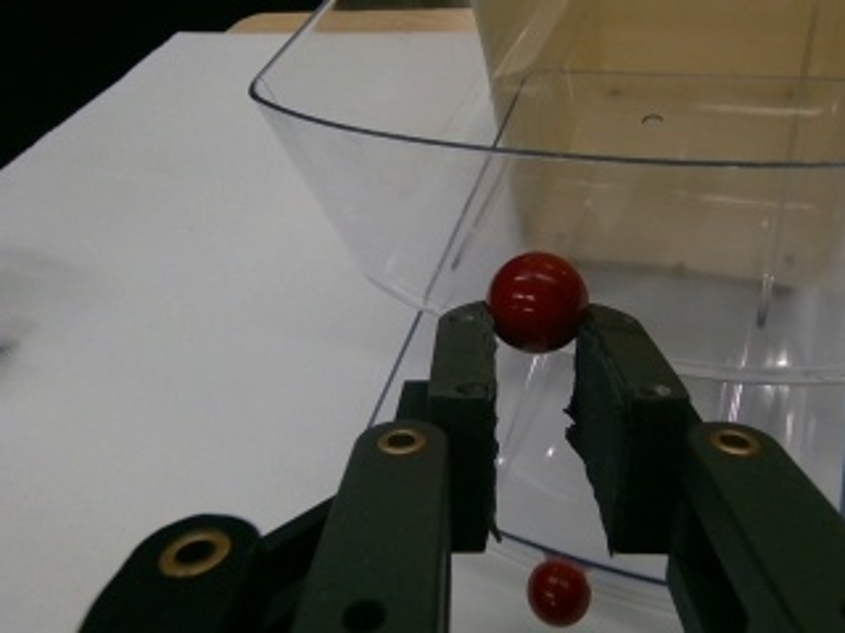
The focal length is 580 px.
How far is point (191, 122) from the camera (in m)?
0.456
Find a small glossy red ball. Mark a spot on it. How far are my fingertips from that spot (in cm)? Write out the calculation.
Where the fingertips would meet: pixel (533, 349), depth ≈ 11.2 cm
Small glossy red ball: pixel (555, 581), depth ≈ 15.2 cm
Ahead = object depth - fingertip depth = 15.2 - 11.2 = 4.0 cm
Right of the fingertips ≈ 0.9 cm
Down from the fingertips ≈ 6.4 cm
Total distance = √(ahead² + right² + down²) = √(4.0² + 0.9² + 6.4²) = 7.6 cm
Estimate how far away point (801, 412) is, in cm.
20.6
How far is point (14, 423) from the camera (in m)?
0.284
